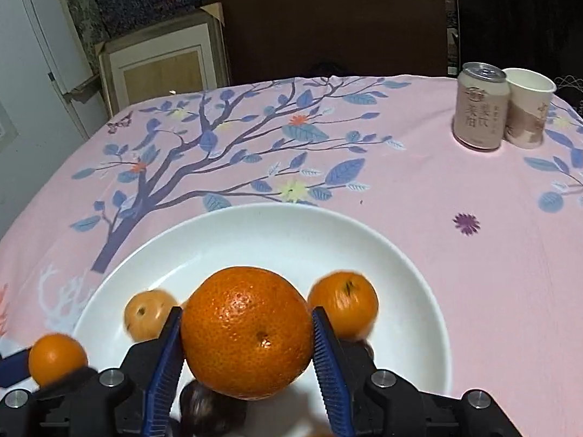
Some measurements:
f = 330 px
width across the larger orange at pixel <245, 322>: 44 mm
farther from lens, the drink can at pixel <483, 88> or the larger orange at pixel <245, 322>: The drink can
